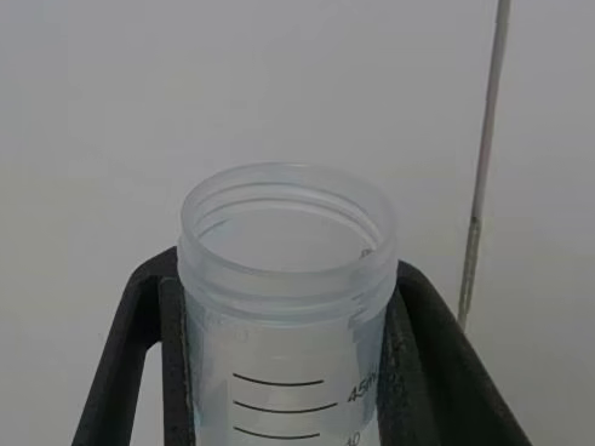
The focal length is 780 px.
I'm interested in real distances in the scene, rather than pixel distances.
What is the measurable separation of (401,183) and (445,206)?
0.071 feet

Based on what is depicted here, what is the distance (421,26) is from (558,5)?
46 mm

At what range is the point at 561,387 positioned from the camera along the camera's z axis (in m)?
0.382

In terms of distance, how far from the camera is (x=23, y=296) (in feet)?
1.079

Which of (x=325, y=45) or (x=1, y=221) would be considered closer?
(x=325, y=45)

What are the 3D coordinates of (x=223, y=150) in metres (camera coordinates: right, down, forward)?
(-0.029, -0.027, 0.300)

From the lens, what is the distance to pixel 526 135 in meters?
0.309

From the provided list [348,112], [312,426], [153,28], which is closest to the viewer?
[312,426]

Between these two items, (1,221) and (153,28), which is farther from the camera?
(1,221)

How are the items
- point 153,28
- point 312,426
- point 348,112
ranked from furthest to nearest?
1. point 348,112
2. point 153,28
3. point 312,426

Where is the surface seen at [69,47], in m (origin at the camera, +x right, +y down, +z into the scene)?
(-0.080, -0.061, 0.273)

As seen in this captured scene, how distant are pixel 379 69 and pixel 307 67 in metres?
0.026

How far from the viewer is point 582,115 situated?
0.307m

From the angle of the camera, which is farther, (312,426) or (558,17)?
(558,17)

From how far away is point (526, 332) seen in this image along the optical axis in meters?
0.363

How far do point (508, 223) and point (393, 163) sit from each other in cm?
5.8

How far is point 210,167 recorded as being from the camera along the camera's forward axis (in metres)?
0.304

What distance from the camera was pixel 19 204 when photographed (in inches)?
11.98

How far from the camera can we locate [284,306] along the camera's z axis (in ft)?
0.348

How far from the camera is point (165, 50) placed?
0.277 m

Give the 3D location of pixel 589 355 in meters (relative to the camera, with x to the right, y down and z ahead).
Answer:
(0.134, 0.062, 0.374)

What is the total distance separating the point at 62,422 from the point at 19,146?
0.494ft

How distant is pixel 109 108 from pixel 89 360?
0.127 meters
